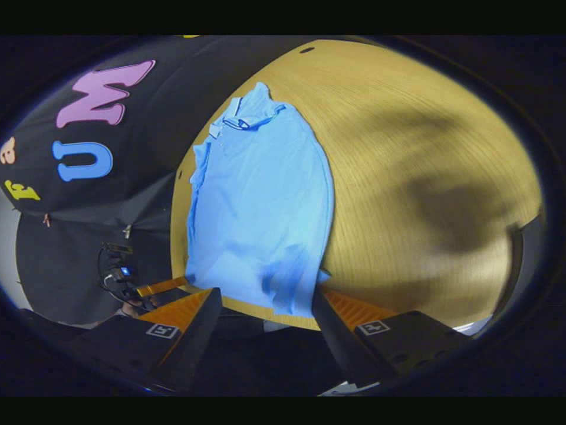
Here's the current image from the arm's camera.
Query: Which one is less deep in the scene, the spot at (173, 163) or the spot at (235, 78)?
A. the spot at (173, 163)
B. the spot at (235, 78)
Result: B. the spot at (235, 78)
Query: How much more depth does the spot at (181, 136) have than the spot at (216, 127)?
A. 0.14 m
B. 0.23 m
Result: B. 0.23 m
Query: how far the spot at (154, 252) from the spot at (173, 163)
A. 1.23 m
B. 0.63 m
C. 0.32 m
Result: B. 0.63 m
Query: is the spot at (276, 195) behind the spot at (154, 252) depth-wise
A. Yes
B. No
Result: B. No
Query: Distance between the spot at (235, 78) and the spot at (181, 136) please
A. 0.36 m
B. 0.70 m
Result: A. 0.36 m
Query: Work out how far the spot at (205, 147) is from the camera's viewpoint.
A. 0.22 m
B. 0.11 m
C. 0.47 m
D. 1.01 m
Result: C. 0.47 m
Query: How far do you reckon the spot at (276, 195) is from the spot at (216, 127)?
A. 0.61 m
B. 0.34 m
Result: B. 0.34 m
